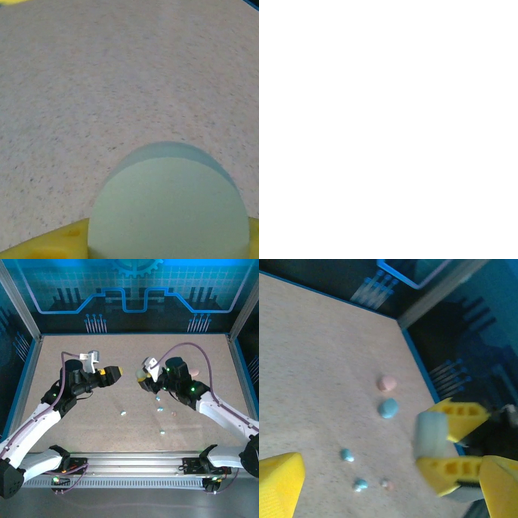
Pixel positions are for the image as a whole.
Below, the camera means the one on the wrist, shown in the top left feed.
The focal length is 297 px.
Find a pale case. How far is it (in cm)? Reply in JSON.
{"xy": [171, 220], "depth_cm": 7.0}
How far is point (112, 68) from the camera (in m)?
0.476
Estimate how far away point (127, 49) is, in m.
0.506
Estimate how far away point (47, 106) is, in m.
0.422
